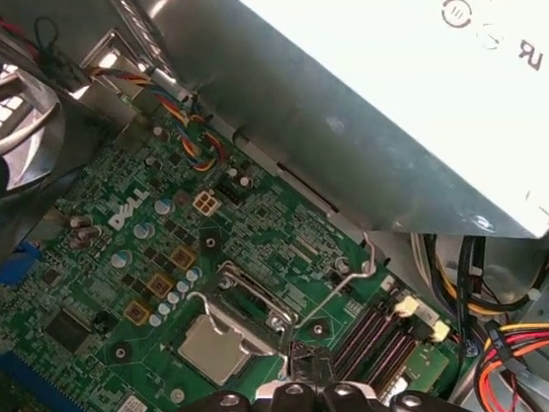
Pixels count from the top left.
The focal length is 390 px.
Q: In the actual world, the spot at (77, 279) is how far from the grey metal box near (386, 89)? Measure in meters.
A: Roughly 0.199 m
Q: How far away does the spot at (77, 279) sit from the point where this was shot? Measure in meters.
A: Roughly 0.215 m
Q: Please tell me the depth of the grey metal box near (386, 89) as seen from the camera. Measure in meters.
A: Roughly 0.077 m
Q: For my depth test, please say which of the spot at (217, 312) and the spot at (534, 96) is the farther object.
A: The spot at (217, 312)
